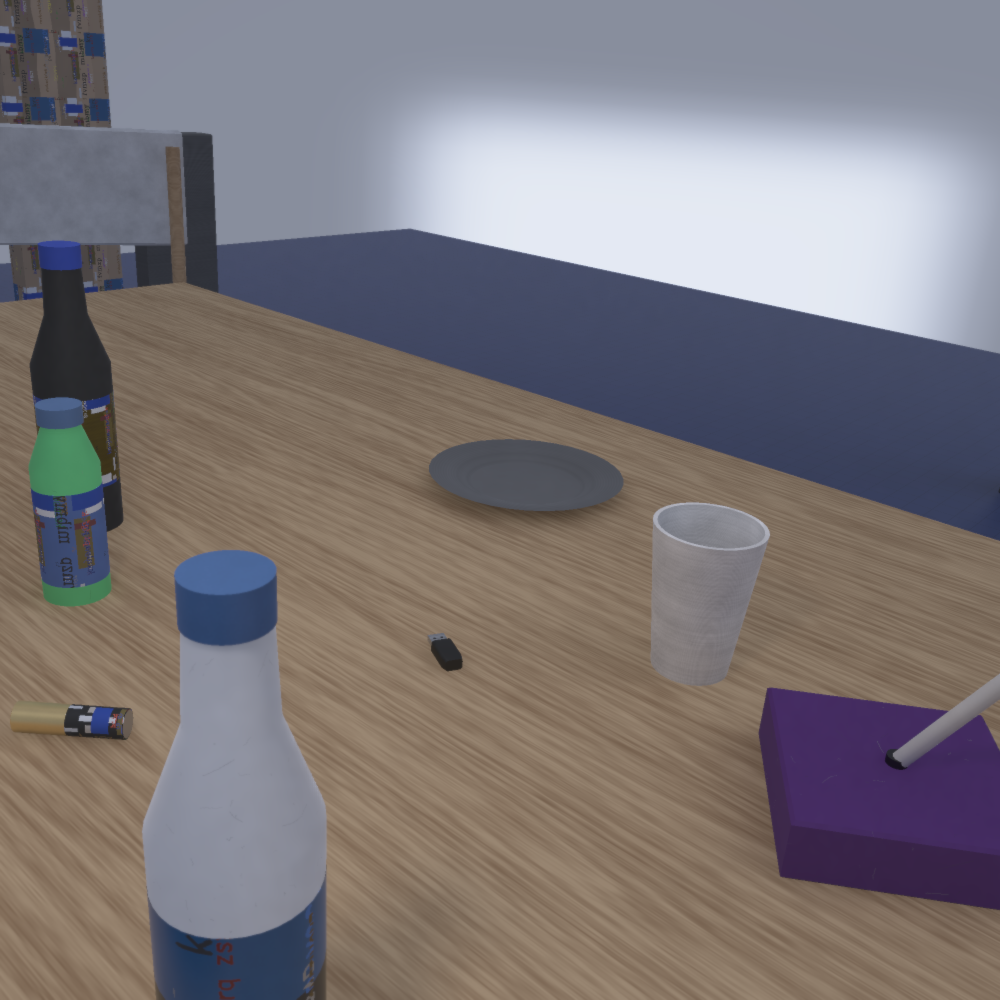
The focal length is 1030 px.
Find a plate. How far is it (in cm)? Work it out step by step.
Location: (526, 475)
Edges: (429, 468), (622, 482)
Span in the image = √((622 - 429)² + (482 - 468)²) = 194 px
True span ≈ 18.8 cm
Depth = focal length · true span / span in the image = 1030 · 18.8 / 194 = 99.8 cm
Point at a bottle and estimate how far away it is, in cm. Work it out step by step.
Location: (68, 507)
Edges: (58, 398), (77, 605)
Span in the image = √((77 - 58)² + (605 - 398)²) = 208 px
True span ≈ 14.9 cm
Depth = focal length · true span / span in the image = 1030 · 14.9 / 208 = 73.8 cm
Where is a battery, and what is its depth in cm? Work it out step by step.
Location: (71, 720)
Edges: (11, 715), (132, 724)
Span in the image = √((132 - 11)² + (724 - 715)²) = 121 px
True span ≈ 6.8 cm
Depth = focal length · true span / span in the image = 1030 · 6.8 / 121 = 57.9 cm
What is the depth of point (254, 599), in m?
0.305
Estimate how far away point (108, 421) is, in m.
0.832
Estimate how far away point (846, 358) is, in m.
4.259
